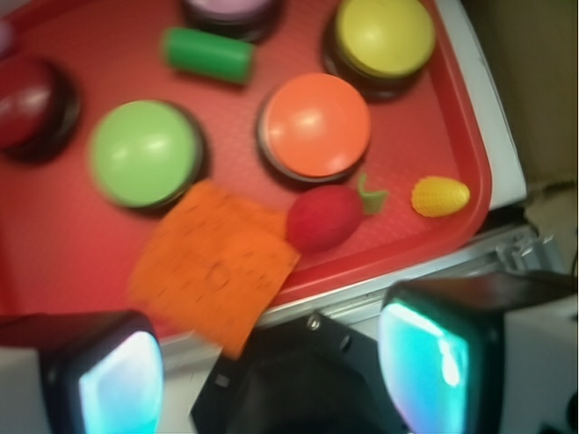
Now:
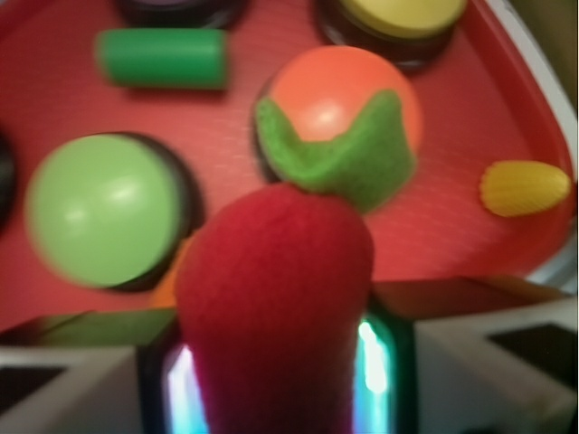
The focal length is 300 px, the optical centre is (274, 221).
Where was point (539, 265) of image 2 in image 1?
[438, 256]
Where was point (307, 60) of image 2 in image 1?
[301, 79]
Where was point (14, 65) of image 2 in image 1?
[92, 32]
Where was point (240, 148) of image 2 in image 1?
[246, 130]
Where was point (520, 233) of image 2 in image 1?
[436, 232]
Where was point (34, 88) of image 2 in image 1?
[106, 54]
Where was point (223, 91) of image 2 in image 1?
[242, 86]
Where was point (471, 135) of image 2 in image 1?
[415, 154]
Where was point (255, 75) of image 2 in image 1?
[268, 80]
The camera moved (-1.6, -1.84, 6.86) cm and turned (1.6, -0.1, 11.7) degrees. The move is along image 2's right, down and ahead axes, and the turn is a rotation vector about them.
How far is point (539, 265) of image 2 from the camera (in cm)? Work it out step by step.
Match in image 1: (438, 256)
Lens distortion: too large to triangulate
Depth ≈ 15.4 cm
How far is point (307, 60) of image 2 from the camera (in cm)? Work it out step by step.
Match in image 1: (301, 79)
Lens distortion: small
Without the rotation = (301, 79) rotated by (-1.6, 0.1, -11.7) degrees = (273, 87)
Disparity in x = 273 − 307 = -34 px
Pixels from centre = 273 − 274 = -1 px
Depth = (focal length × move right − pixels from centre × move ahead) ÷ disparity = (300 × (-1.6) − (-1) × 6.86) ÷ (-34) = (-480 − (-6.86)) ÷ (-34) = -473.14 ÷ (-34) = 13.9 cm
